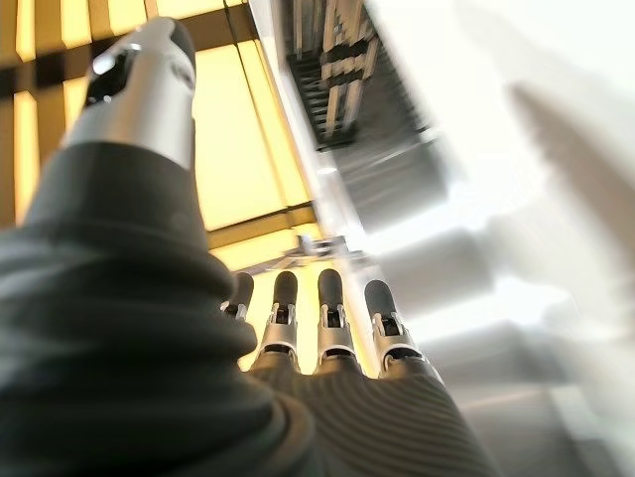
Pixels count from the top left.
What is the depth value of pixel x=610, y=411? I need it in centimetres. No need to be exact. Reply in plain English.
Along the camera's viewing axis, pixel x=610, y=411 is 40 centimetres out.
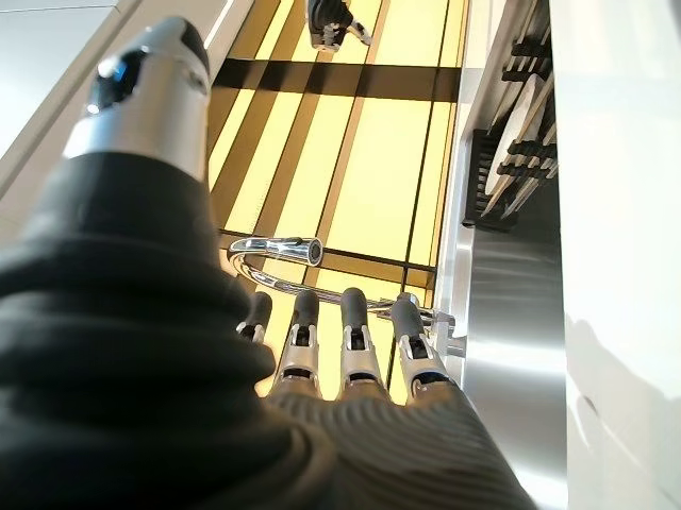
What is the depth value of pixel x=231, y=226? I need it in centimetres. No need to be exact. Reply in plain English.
Along the camera's viewing axis, pixel x=231, y=226 is 88 centimetres out.
